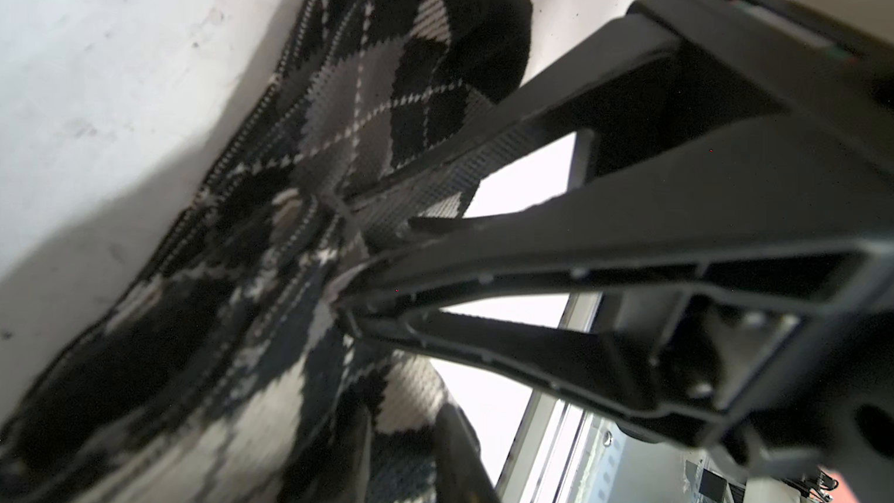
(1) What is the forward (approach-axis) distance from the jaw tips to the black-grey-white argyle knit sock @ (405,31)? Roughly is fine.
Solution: 0.05 metres
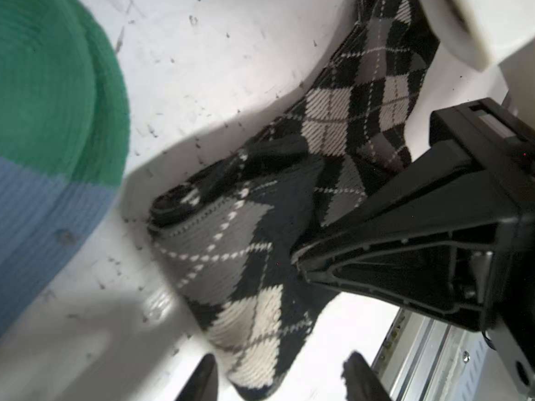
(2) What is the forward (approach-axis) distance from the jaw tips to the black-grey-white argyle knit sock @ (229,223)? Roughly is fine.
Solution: 0.02 metres
